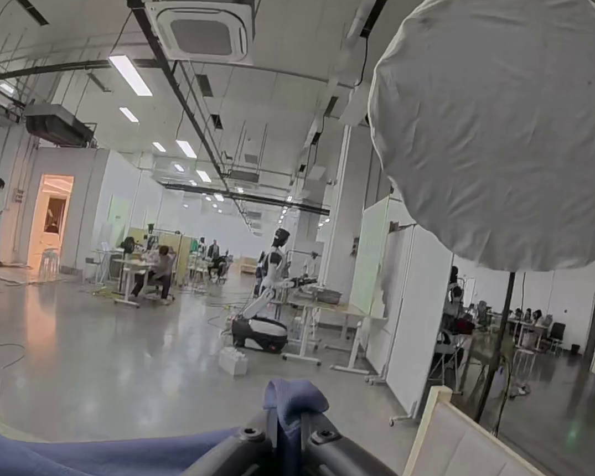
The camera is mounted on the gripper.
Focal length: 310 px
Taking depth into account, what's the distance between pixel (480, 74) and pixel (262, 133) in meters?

around 7.38 metres

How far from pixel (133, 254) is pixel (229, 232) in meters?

around 2.34 metres

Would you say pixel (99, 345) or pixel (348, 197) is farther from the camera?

pixel (348, 197)

